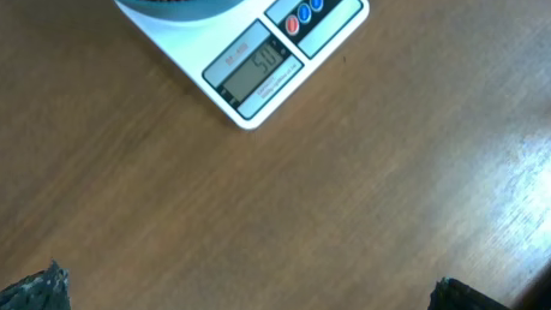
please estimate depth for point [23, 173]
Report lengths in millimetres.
326 mm

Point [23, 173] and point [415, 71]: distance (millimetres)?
353 mm

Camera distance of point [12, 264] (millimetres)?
315 mm

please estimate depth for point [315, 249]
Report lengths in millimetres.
324 mm

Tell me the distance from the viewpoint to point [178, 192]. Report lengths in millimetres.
327 mm

